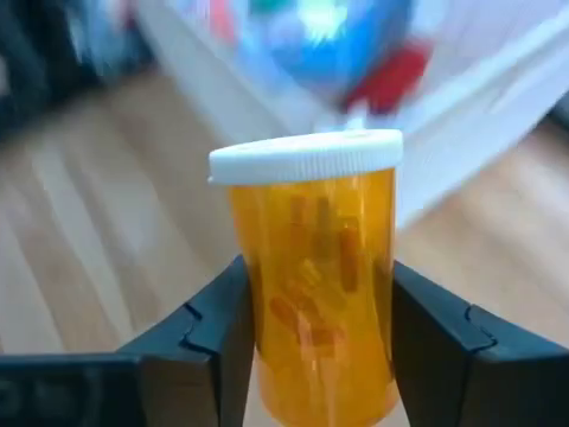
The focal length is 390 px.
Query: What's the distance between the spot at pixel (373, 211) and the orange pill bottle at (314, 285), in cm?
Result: 2.0cm
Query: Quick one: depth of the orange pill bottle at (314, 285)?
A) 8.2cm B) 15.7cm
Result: A) 8.2cm
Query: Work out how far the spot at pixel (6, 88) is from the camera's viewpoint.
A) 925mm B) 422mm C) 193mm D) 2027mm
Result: B) 422mm
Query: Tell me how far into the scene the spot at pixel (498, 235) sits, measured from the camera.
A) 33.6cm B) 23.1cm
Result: A) 33.6cm
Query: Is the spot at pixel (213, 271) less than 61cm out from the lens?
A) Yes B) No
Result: A) Yes
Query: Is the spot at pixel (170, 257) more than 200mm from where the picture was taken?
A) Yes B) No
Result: A) Yes
